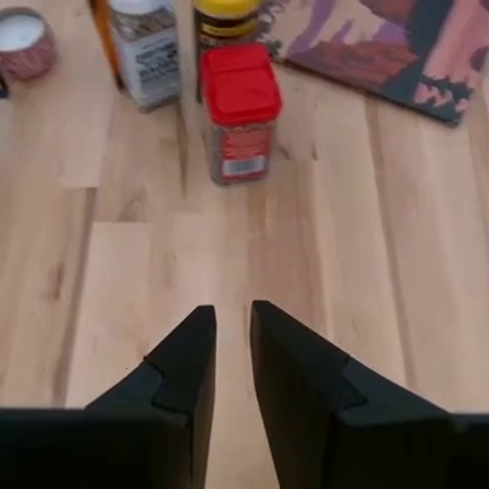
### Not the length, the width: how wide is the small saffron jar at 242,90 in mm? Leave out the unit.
45

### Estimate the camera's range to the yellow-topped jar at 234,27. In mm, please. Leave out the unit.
306

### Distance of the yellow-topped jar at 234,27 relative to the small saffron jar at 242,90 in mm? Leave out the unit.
54

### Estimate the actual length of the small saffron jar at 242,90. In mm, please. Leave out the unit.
98

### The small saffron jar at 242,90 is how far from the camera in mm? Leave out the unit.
286

